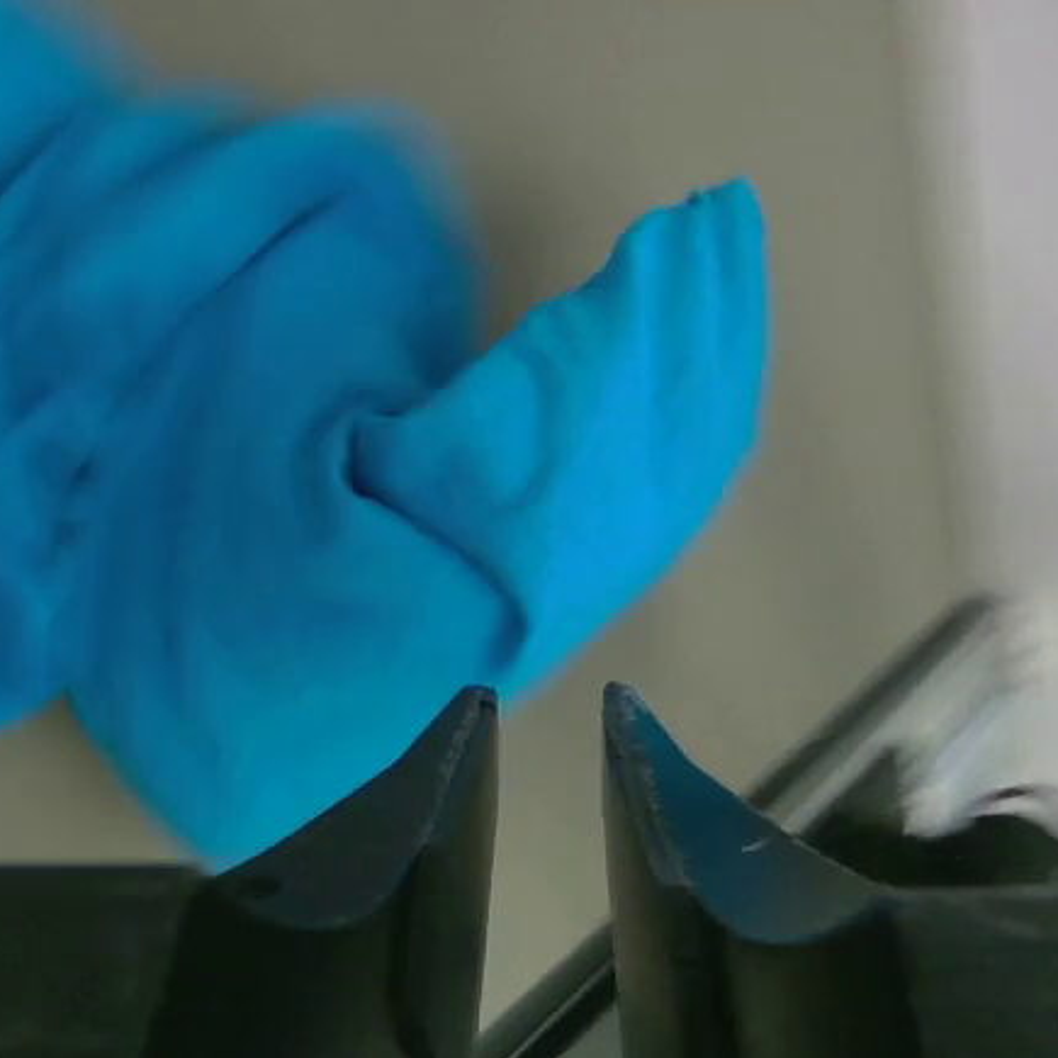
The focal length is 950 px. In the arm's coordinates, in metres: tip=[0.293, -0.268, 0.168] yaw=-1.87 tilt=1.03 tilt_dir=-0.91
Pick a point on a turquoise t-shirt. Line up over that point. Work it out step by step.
Turquoise t-shirt: at (188, 487)
Where the gripper would land: (204, 629)
Error right in the picture ~ -0.002 m
Error up in the picture ~ 0.037 m
Picture right, in the arm's axes = (cos(yaw), sin(yaw)) = (cos(-1.87), sin(-1.87)) = (-0.295, -0.956)
Picture up, in the arm's axes = (-sin(yaw), cos(yaw)) = (0.956, -0.295)
Move = error right * picture right + error up * picture up = -0.002 * (-0.295, -0.956) + 0.037 * (0.956, -0.295) = (0.036, -0.009) m
New position = tip + move = (0.293, -0.268) + (0.036, -0.009) = (0.329, -0.277) m
Length of the move = sqrt(0.036**2 + (-0.009)**2) = 0.037 m
Lined up before the move (within 0.02 m)? 0.037 >= 0.02, so no
